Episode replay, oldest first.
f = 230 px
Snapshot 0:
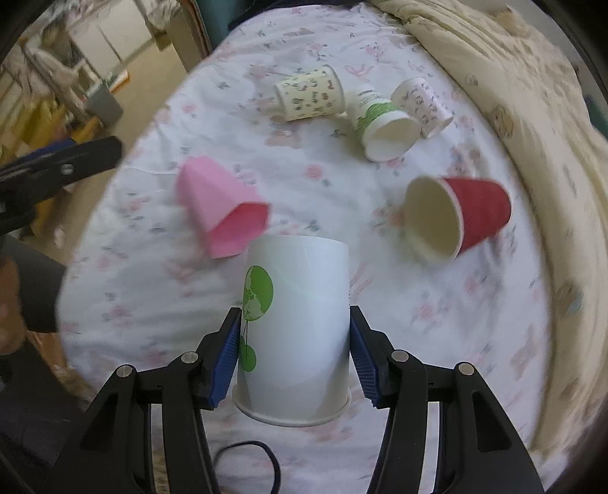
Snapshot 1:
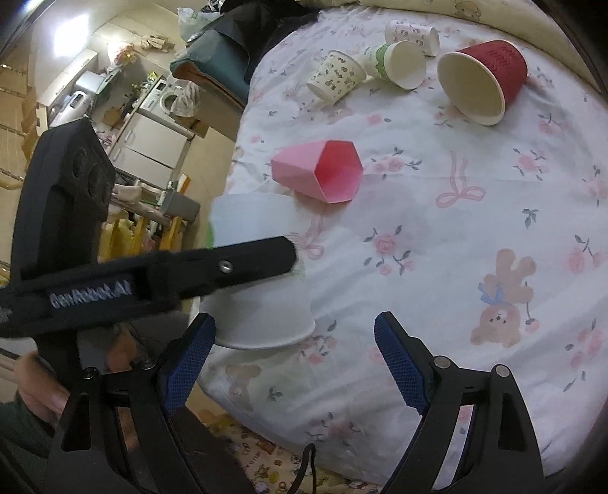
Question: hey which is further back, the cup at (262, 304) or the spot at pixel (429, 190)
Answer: the spot at pixel (429, 190)

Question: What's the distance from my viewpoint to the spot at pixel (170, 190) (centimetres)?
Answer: 144.3 cm

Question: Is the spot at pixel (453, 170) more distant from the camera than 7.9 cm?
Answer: yes

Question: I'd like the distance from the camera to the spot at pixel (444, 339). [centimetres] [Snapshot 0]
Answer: 19.9 cm

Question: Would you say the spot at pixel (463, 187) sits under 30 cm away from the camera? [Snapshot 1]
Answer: yes

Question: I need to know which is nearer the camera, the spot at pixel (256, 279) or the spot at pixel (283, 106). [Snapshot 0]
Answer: the spot at pixel (256, 279)

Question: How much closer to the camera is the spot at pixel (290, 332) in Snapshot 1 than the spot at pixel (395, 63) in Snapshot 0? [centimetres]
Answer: 16.9 cm

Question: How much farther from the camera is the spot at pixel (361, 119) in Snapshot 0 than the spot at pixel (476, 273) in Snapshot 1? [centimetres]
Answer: 7.3 cm

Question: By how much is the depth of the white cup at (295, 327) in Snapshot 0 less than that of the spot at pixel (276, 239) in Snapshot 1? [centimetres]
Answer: 2.0 cm

